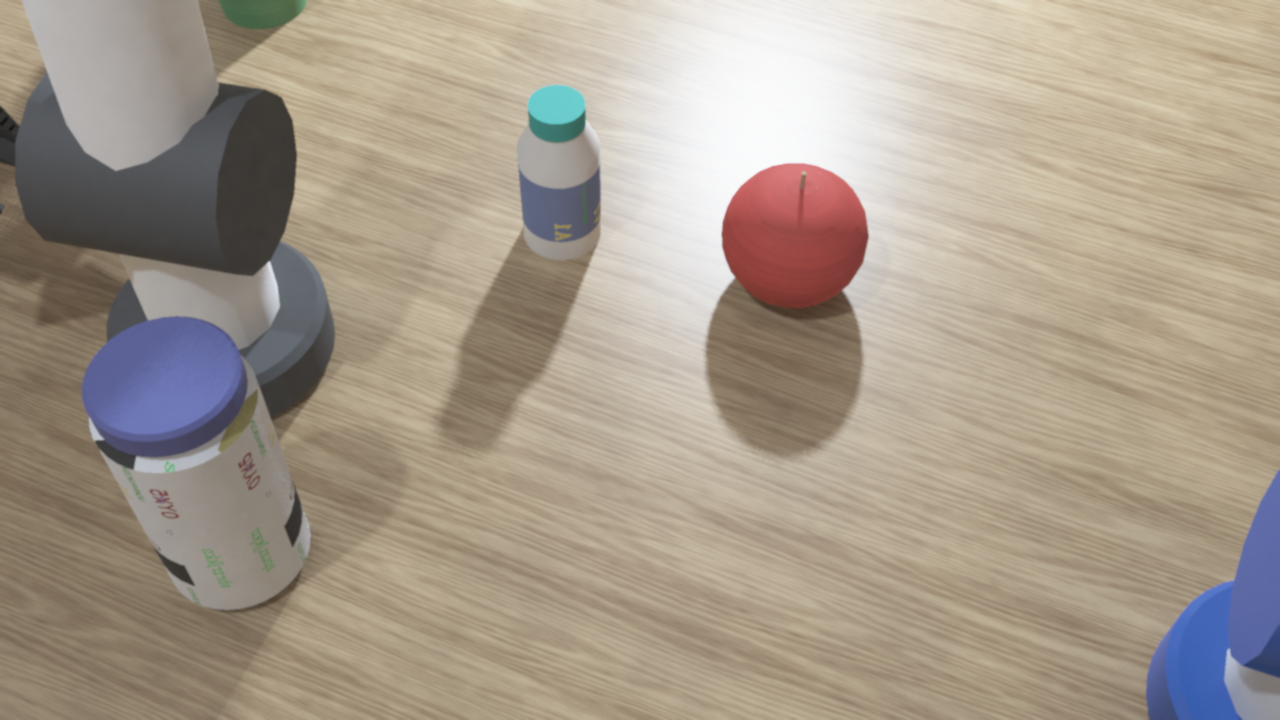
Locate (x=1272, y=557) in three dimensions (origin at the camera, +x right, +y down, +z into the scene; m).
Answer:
(0.239, 0.075, 0.506)

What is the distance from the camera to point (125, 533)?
0.65 meters

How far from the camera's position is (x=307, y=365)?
68.1 cm

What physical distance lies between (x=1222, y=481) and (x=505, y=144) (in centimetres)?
44.3

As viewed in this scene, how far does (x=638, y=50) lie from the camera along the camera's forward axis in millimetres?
865

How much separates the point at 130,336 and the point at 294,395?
0.499 feet

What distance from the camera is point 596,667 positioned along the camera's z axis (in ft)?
1.99

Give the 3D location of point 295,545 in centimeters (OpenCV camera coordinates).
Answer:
(-15.8, 8.5, 61.4)

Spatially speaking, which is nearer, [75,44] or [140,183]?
[75,44]

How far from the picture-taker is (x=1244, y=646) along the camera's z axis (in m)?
0.51

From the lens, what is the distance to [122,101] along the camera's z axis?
53.9 cm

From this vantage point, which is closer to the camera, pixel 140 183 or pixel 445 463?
pixel 140 183

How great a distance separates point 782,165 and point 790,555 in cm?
20.8

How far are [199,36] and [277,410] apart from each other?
0.674ft

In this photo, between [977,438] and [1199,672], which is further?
[977,438]

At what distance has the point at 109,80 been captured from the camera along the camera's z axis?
0.53m

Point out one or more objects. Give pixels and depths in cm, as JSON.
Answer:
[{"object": "bottle", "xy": [559, 175], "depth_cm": 70.2}]

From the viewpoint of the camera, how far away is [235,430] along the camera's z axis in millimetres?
532
